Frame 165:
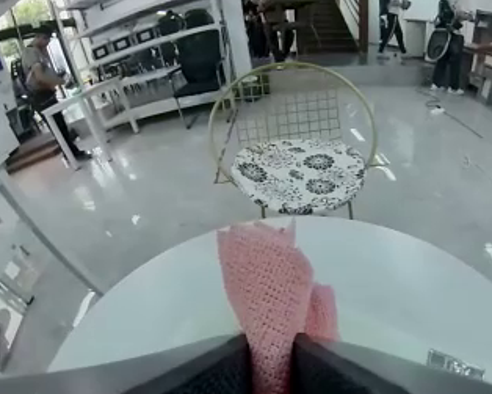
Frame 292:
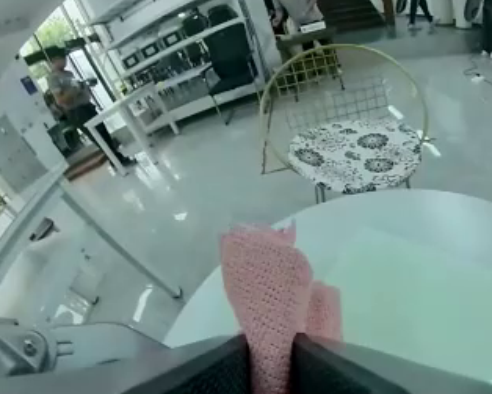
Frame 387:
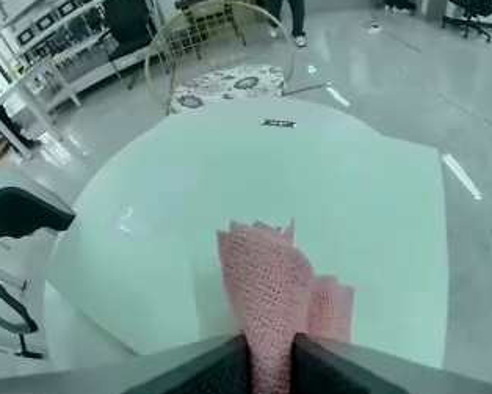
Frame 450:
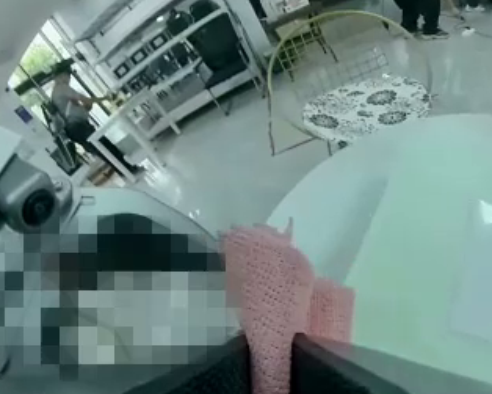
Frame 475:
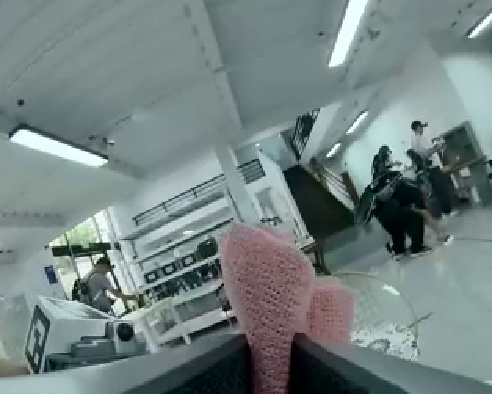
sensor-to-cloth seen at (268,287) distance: 0.10 m
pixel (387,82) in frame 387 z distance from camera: 1.50 m
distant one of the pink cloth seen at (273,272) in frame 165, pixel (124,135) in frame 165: pixel (124,135) in frame 165
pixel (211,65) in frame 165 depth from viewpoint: 2.44 m
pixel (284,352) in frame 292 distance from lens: 0.09 m
